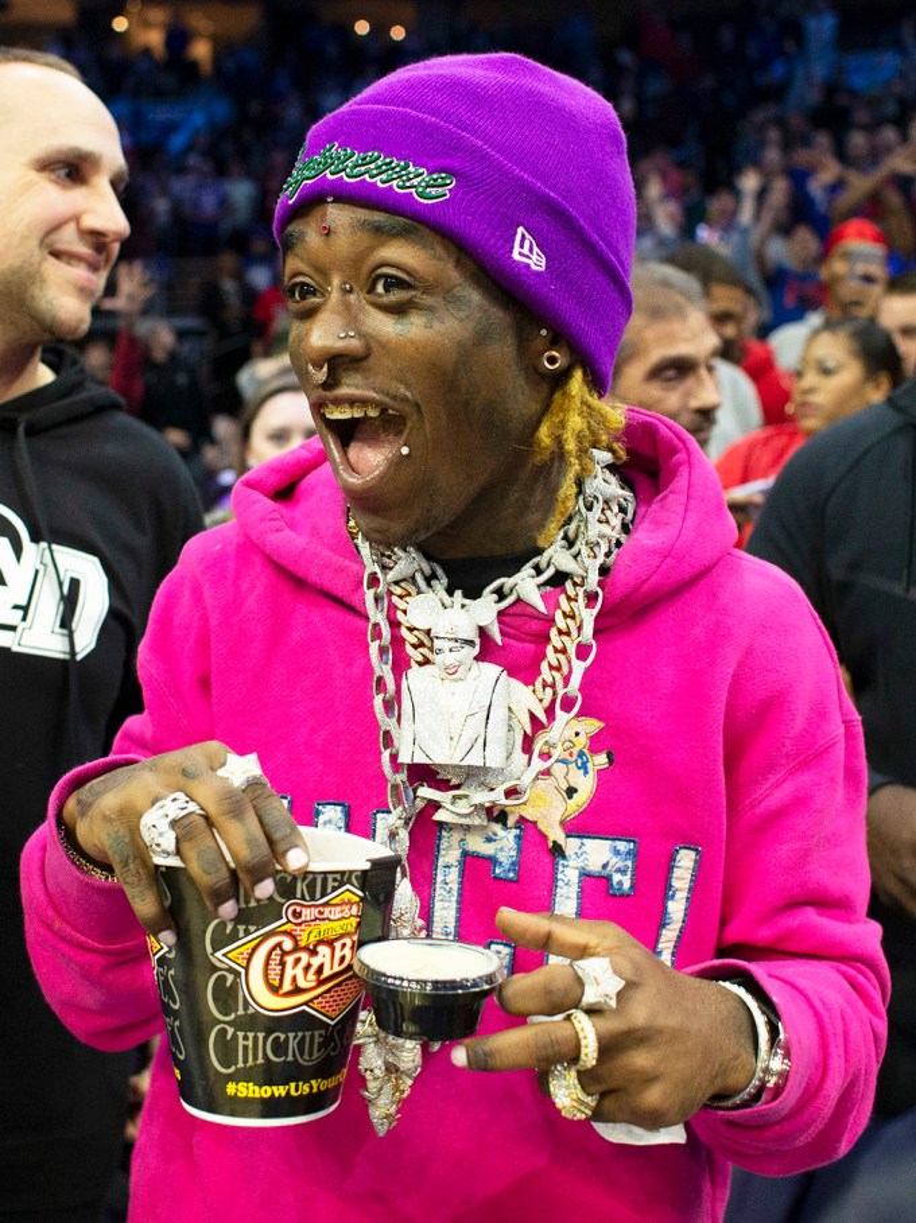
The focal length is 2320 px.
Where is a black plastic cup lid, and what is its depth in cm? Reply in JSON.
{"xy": [429, 966], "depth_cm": 112.7}
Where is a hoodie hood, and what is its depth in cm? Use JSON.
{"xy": [640, 566], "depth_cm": 128.6}
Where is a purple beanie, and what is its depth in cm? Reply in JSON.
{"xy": [495, 183], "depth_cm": 123.9}
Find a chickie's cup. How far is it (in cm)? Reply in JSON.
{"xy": [271, 985], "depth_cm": 111.2}
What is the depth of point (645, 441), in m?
1.399
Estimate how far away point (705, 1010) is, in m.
1.140
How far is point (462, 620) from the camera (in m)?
1.284
